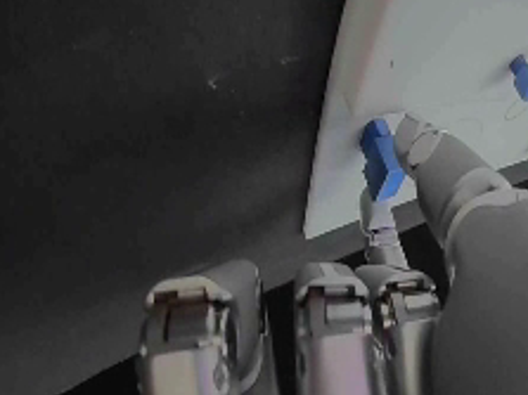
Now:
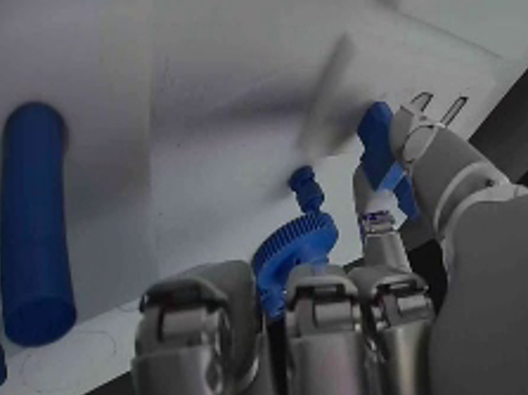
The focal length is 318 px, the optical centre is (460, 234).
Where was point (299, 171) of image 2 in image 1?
out of view
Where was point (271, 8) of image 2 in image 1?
out of view
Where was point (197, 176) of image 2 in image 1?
out of view
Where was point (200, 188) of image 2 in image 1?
out of view
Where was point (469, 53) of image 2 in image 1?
out of view
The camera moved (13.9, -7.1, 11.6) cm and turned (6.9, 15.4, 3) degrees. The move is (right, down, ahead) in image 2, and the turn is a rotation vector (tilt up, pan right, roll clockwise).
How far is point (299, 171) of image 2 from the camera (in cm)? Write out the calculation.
In image 1: out of view, so can't triangulate
Depth by eye ~ 14.6 cm
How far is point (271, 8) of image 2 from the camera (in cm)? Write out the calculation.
In image 1: out of view, so can't triangulate
Depth by eye ~ 7.4 cm
